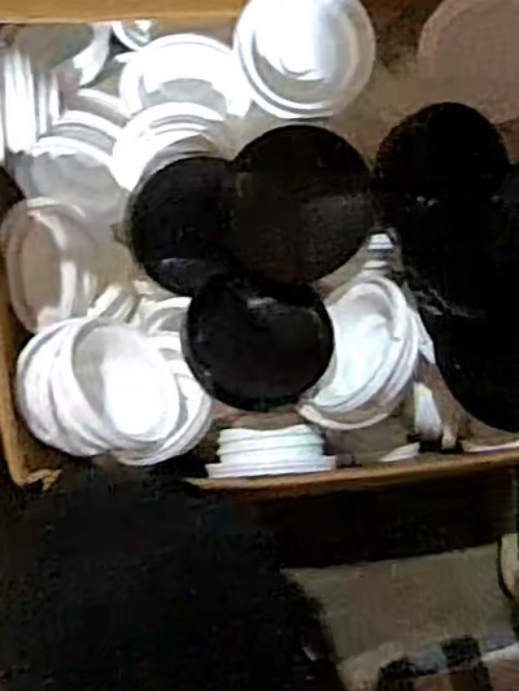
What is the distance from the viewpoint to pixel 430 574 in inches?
33.65

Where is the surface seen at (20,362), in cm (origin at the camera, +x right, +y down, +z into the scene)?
(-15.0, 1.0, 51.4)

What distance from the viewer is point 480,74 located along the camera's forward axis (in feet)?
1.594

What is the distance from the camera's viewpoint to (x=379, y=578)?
0.866 m

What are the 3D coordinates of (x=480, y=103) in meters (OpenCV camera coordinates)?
(0.137, -0.150, 0.491)

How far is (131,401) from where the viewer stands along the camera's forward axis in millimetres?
506

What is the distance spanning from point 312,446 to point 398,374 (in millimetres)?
88

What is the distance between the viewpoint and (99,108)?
55.9 centimetres

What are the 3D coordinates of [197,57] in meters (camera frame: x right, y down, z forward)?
(-0.041, -0.195, 0.535)

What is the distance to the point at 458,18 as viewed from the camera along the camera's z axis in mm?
479

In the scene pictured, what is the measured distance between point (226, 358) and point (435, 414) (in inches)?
6.27

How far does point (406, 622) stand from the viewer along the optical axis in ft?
2.792

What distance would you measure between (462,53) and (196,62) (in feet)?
0.575

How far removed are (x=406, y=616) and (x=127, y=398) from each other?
48.3 cm

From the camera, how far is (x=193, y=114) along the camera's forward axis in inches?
20.76

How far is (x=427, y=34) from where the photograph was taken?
0.489m
